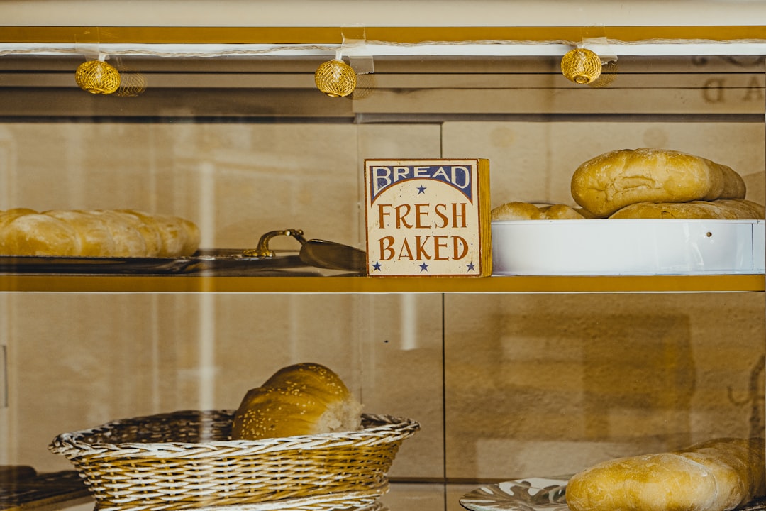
- For this photo, is the crusty bread loaf at 650,180 or the spot at pixel 402,102 closer to the camera?
= crusty bread loaf at 650,180
- Looking at this photo, what's the depth of the bakery sign? (Unit: meters) Number only.
= 1.48
- Is the woven basket rim nearer the camera than the spot at pixel 683,365, or is it the reverse?
= woven basket rim
- Estimate the camera's range to the spot at pixel 661,357. (Unit: meters) Number only.
= 1.80
- Does the spot at pixel 104,39 fall at a range of less than 2 metres from the camera?
= Yes.
